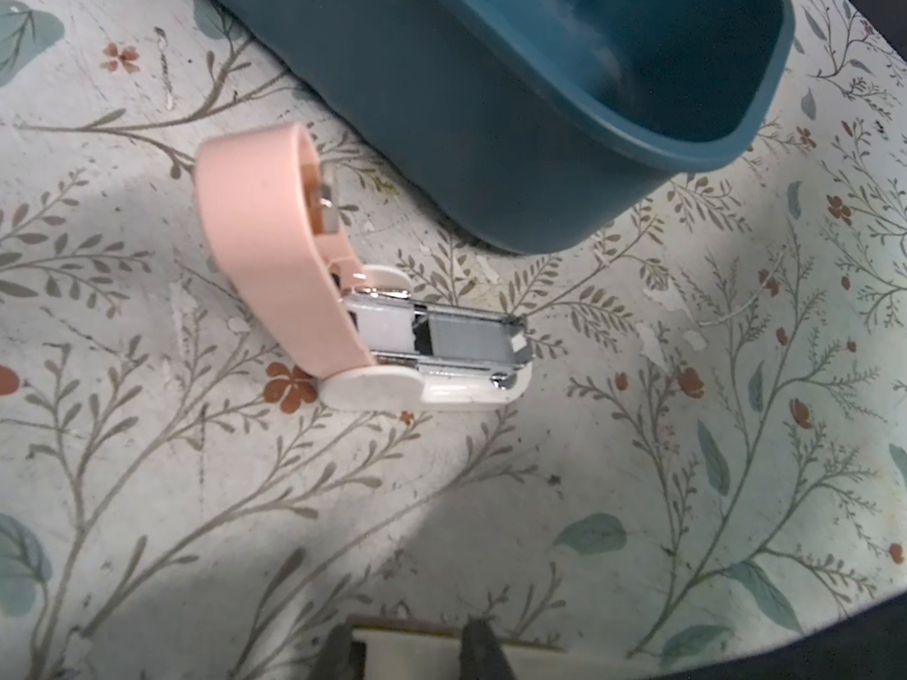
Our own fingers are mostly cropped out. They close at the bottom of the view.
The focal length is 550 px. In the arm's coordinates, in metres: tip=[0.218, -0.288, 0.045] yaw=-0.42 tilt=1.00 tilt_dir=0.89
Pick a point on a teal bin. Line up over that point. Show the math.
Teal bin: pixel (529, 6)
Spot straight below the gripper: (393, 656)
Error right in the image ≈ 0.070 m
Error up in the image ≈ 0.237 m
Image right, in the arm's axes = (cos(yaw), sin(yaw)) = (cos(-0.42), sin(-0.42)) = (0.913, -0.408)
Image up, in the arm's axes = (-sin(yaw), cos(yaw)) = (0.408, 0.913)
Move = error right × image right + error up × image up = 0.070 × (0.913, -0.408) + 0.237 × (0.408, 0.913) = (0.161, 0.188) m
Goal = tip + move = (0.218, -0.288) + (0.161, 0.188) = (0.379, -0.100) m
Length of the move = √(0.161² + 0.188²) = 0.248 m
Lined up before moving (within 0.02 m)? 0.248 ≥ 0.02, so no
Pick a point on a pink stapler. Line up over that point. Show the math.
Pink stapler: pixel (392, 352)
Spot straight below the gripper: (393, 656)
Error right in the image ≈ 0.002 m
Error up in the image ≈ 0.060 m
Image right, in the arm's axes = (cos(yaw), sin(yaw)) = (cos(-0.42), sin(-0.42)) = (0.913, -0.408)
Image up, in the arm's axes = (-sin(yaw), cos(yaw)) = (0.408, 0.913)
Move = error right × image right + error up × image up = 0.002 × (0.913, -0.408) + 0.060 × (0.408, 0.913) = (0.026, 0.054) m
Goal = tip + move = (0.218, -0.288) + (0.026, 0.054) = (0.244, -0.234) m
Length of the move = √(0.026² + 0.054²) = 0.060 m
Lined up before moving (within 0.02 m)? 0.060 ≥ 0.02, so no
